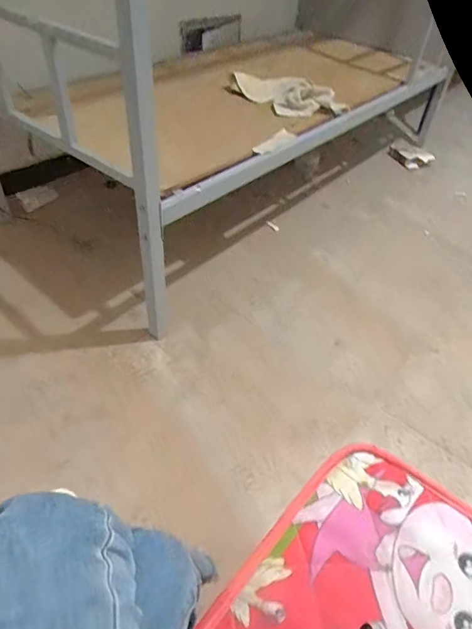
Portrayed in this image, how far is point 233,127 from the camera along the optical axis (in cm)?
142.6

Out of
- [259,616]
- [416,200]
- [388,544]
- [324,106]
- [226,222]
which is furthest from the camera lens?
[416,200]

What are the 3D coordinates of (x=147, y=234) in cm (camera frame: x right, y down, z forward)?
(-20.7, -18.6, 100.8)

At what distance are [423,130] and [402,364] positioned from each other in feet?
4.23

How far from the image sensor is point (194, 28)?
5.241 feet

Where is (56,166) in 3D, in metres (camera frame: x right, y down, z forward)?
(-0.603, -0.498, 1.452)

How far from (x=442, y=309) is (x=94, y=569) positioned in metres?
1.31

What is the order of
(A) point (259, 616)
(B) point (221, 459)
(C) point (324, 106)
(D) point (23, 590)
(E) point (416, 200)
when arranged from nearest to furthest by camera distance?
1. (D) point (23, 590)
2. (A) point (259, 616)
3. (B) point (221, 459)
4. (C) point (324, 106)
5. (E) point (416, 200)

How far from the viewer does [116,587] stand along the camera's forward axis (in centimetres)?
32.3

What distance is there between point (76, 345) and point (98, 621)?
0.98 m

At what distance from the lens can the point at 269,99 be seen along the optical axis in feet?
4.74

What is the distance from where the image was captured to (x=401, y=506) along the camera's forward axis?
0.55 meters

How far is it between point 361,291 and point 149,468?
2.860ft

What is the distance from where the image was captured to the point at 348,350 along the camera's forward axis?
1.27 m

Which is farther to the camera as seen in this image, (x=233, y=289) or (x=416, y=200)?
(x=416, y=200)

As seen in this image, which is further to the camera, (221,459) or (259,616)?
(221,459)

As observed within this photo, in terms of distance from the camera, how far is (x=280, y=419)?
1.09m

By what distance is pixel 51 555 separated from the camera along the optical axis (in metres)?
0.32

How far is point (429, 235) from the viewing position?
5.396ft

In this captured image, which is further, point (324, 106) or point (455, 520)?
point (324, 106)

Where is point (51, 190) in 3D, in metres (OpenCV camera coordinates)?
(-0.596, -0.400, 1.395)

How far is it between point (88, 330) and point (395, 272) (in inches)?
40.41

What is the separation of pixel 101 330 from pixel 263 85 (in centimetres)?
94.9
